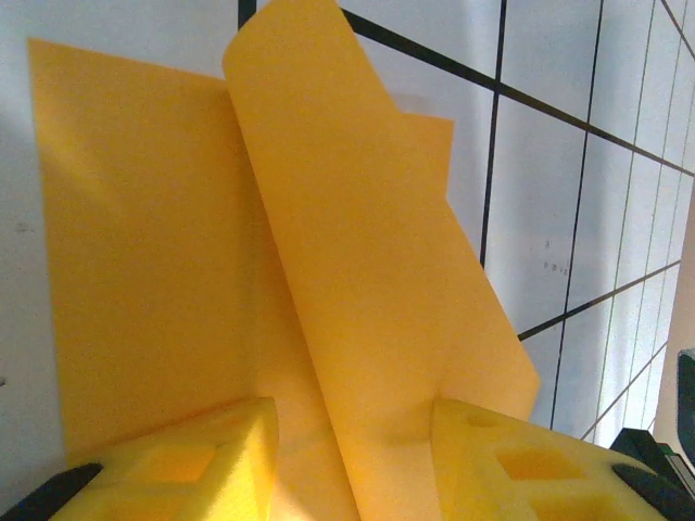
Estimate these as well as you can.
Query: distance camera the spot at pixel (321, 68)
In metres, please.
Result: 0.077
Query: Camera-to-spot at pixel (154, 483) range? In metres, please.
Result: 0.060
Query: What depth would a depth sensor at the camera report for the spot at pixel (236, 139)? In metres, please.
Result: 0.083
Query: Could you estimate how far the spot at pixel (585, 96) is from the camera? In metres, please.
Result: 0.211
